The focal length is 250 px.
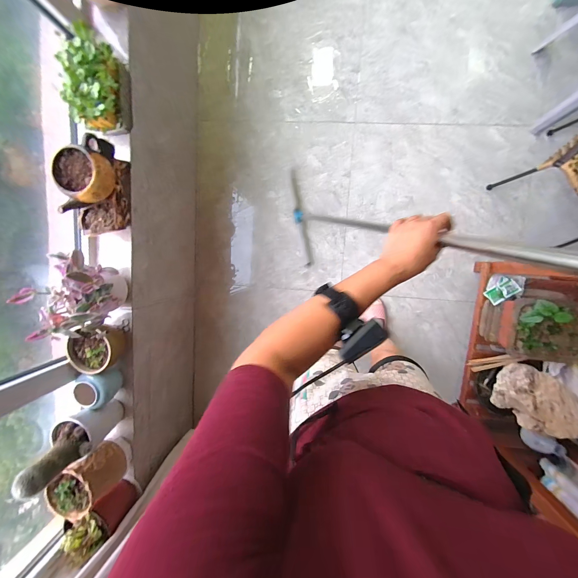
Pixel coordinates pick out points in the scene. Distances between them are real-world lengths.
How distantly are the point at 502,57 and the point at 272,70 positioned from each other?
0.995m

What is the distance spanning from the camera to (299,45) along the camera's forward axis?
45.81 inches

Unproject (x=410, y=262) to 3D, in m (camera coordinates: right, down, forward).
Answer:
(0.174, -0.038, 0.364)

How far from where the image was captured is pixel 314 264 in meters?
1.264

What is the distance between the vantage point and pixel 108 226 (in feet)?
2.655

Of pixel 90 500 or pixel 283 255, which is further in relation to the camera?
pixel 283 255

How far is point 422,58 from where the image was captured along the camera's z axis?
1.154 metres

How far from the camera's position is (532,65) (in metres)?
1.078

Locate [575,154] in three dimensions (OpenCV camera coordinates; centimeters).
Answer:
(93.0, -43.6, 82.6)

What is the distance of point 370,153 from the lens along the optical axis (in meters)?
1.193

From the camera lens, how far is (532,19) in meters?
1.063

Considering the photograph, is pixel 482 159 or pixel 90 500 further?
pixel 482 159

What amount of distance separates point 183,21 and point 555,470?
2422mm

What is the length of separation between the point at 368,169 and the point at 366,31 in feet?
1.959

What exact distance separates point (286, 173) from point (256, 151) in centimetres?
18.1

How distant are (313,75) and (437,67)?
556 mm

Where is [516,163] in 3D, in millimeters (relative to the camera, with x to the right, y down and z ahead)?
(990, -547, 1107)

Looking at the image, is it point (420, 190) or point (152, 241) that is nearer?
point (152, 241)

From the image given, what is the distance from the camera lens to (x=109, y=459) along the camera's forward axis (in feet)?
2.787

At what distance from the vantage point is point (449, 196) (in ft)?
3.881

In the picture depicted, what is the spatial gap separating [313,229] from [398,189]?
0.435 m
